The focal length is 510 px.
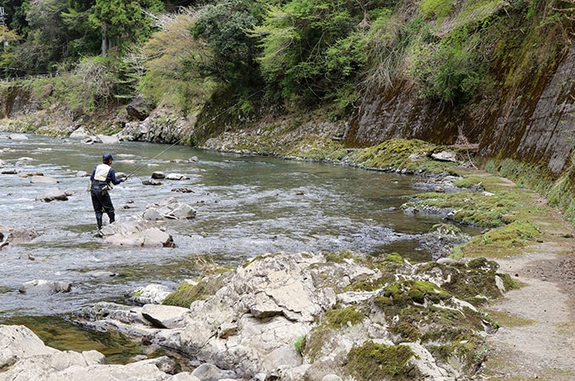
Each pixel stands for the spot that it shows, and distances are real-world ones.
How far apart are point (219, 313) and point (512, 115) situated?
14.3 metres

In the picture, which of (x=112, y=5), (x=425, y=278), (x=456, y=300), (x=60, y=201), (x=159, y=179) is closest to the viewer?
(x=456, y=300)

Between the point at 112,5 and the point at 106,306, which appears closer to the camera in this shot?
the point at 106,306

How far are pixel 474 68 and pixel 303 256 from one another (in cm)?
1648

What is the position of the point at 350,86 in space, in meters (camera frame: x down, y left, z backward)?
(-5.68, -3.46, -28.00)

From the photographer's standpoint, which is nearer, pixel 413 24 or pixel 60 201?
pixel 60 201

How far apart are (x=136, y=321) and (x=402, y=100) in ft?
67.9

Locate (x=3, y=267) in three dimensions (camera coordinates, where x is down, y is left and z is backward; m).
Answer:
(1.14, 4.20, -7.55)

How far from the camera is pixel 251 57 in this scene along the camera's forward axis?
31828 mm

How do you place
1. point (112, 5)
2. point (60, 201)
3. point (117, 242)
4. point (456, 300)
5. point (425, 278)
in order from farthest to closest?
point (112, 5), point (60, 201), point (117, 242), point (425, 278), point (456, 300)

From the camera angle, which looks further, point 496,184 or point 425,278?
point 496,184

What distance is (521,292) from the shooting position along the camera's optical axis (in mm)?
5555

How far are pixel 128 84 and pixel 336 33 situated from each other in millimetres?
25168

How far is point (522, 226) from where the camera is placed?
8750mm

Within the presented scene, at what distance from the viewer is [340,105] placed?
27.4m

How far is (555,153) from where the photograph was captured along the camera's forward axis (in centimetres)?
1169

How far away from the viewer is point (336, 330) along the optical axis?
4375mm

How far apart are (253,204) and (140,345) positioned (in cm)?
799

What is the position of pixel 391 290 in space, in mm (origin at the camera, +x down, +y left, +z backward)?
(891, -922, -4539)

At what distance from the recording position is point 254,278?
5379 mm

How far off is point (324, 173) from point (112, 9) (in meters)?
34.4

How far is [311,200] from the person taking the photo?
1369cm

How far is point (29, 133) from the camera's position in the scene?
1884 inches
